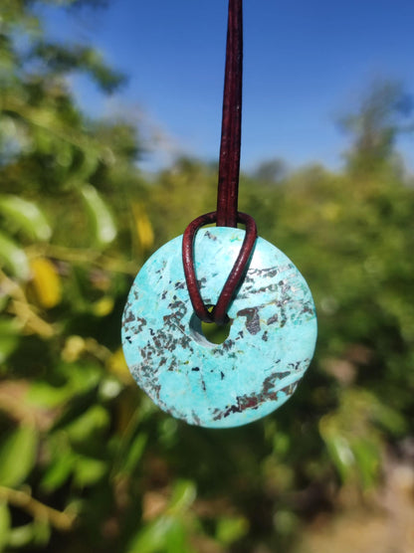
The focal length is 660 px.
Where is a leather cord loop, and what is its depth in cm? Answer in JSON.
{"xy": [233, 275], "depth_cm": 13.0}
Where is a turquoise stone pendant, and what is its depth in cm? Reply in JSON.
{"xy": [248, 342], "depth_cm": 13.3}
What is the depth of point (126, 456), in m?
0.191
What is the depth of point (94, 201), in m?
0.200
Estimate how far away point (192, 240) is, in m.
0.133
